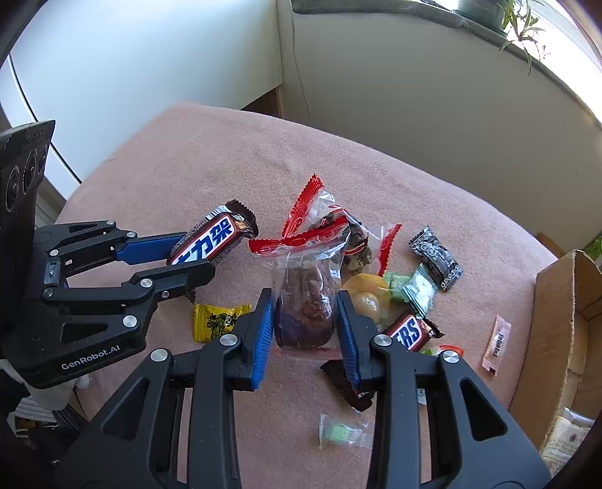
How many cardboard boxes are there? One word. One
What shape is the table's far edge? The far edge of the table is curved.
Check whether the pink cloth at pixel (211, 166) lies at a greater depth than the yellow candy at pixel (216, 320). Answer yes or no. Yes
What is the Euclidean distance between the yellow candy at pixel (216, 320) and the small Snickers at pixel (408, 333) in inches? 5.0 inches
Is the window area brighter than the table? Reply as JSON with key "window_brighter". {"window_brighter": true}
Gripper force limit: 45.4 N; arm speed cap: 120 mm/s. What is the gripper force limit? The gripper force limit is 45.4 N.
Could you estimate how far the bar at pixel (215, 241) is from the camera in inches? 5.6 inches
